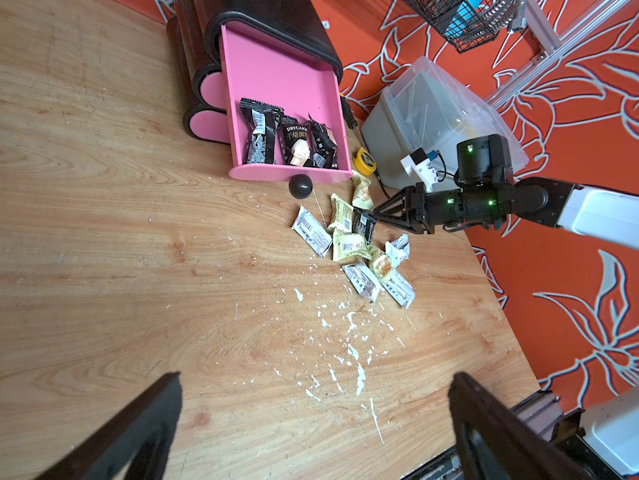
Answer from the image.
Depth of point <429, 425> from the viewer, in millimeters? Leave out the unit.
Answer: 410
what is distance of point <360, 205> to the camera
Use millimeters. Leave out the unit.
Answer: 550
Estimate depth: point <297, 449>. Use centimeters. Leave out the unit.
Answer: 29.3
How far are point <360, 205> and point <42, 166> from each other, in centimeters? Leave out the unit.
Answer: 46.7
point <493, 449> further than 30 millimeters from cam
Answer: yes
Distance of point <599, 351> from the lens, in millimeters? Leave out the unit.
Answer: 617
